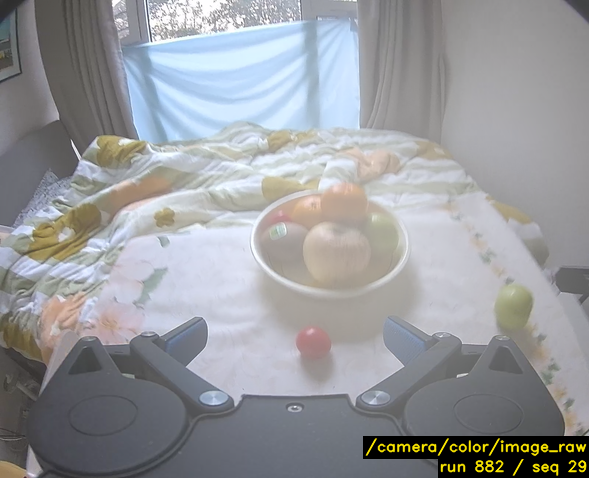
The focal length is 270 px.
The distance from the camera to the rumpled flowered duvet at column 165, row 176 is eighty-three centimetres.
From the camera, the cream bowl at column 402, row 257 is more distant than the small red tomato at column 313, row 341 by six centimetres.
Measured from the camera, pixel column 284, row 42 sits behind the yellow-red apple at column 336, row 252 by eighty-four centimetres.
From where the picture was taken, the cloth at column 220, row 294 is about thirty-one centimetres away.
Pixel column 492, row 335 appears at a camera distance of twenty-four centimetres.
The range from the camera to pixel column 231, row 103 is one hundred thirty-one centimetres.
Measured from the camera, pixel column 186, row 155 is eighty-seven centimetres away.
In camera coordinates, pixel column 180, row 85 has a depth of one hundred twenty centimetres.
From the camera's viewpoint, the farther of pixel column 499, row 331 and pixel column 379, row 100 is pixel column 379, row 100.
